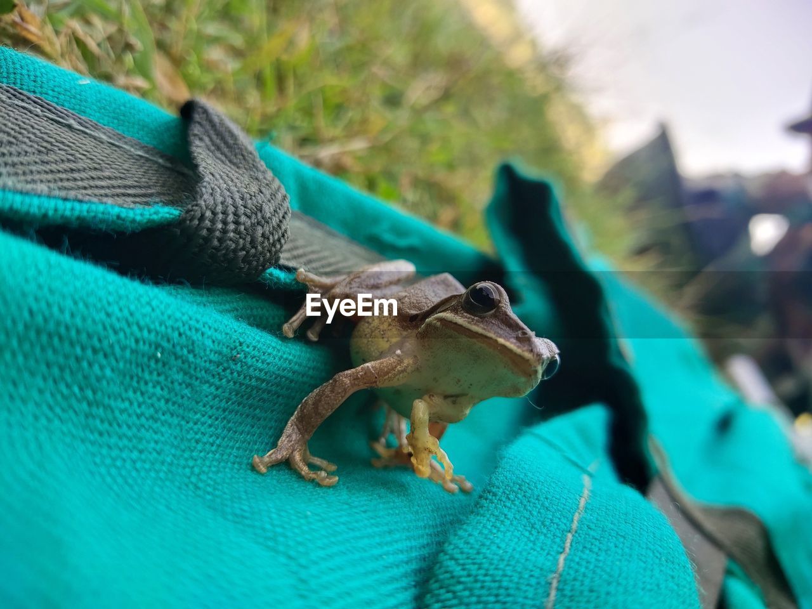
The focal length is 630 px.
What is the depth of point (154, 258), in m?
0.078
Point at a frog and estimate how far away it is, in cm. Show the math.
Location: (415, 365)
Opposite edges: (252, 462), (517, 318)
Apparent size = √((517 - 252)² + (462 - 318)²) = 302 px
Real size ≈ 3.9 cm
Distance = focal length · real size / apparent size = 630 · 3.9 / 302 = 8.1 cm
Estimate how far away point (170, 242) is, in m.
0.076
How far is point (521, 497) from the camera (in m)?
0.083
